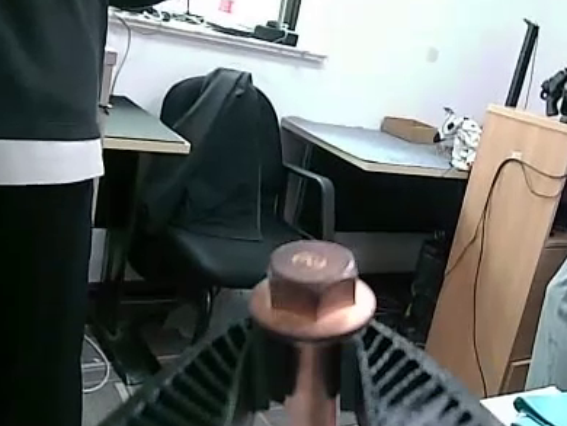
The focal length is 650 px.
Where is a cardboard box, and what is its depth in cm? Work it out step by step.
Position in the image: (403, 127)
Opposite edges: (382, 120), (433, 137)
Size in the image = √((433 − 382)² + (137 − 120)²) = 54 px
True size ≈ 22.9 cm
Depth = focal length × true size ÷ size in the image = 650 × 22.9 ÷ 54 = 275.6 cm
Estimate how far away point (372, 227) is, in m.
2.83
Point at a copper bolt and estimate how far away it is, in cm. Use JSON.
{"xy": [313, 301], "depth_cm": 11.9}
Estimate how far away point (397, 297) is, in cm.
301.3
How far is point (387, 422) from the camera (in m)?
0.10
